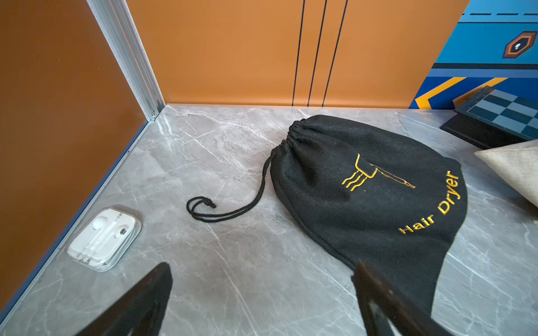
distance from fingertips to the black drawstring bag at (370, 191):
14.0 centimetres
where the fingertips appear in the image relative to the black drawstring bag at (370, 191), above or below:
below
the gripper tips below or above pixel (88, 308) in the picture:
above
